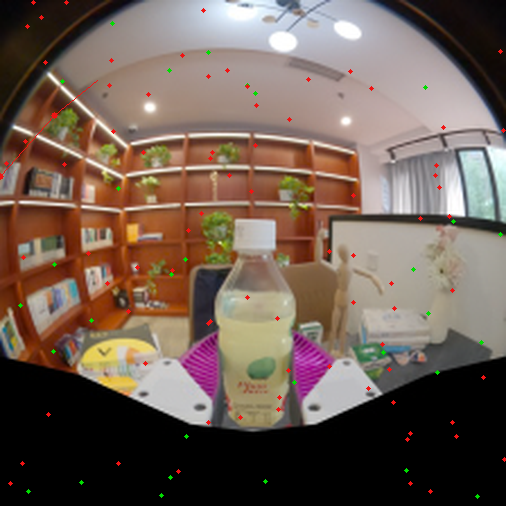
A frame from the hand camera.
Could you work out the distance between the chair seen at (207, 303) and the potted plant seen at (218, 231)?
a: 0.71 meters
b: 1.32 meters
b
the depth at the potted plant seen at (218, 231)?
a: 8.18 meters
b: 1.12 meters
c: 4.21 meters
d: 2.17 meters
d
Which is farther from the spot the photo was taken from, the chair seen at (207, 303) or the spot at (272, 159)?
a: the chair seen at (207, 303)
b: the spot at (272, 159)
b
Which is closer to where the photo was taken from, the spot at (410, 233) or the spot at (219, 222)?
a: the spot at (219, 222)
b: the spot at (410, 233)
b
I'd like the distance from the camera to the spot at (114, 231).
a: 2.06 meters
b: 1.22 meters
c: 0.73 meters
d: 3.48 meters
a
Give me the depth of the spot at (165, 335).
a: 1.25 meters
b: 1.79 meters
b
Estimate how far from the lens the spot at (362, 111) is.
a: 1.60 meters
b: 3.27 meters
a
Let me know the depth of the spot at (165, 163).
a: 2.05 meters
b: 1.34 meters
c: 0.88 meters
a
